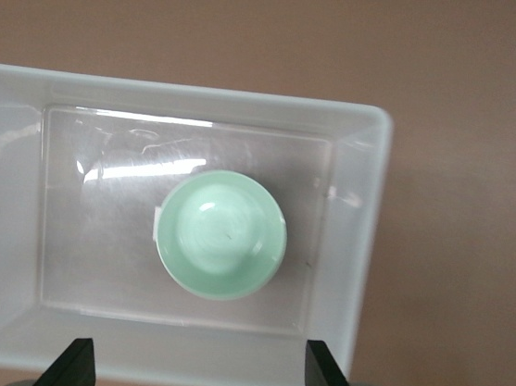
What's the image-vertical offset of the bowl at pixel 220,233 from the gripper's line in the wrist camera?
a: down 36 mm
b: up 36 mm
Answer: b
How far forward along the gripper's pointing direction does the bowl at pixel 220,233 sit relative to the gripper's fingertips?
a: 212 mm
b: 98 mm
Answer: a
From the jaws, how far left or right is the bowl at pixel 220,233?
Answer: Right 8 mm.
